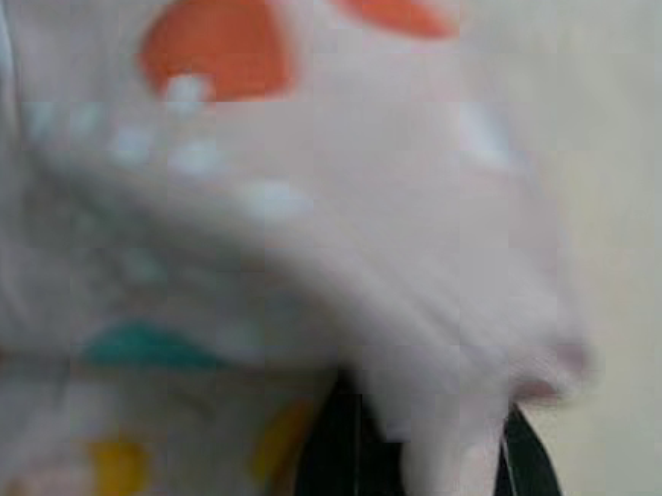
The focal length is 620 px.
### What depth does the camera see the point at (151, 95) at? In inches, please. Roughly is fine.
3 inches

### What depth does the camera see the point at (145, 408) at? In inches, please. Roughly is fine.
4 inches

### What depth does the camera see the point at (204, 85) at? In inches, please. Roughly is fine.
3 inches

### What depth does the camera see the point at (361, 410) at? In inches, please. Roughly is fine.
3 inches

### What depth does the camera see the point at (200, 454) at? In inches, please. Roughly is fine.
4 inches

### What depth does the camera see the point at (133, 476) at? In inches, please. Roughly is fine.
4 inches

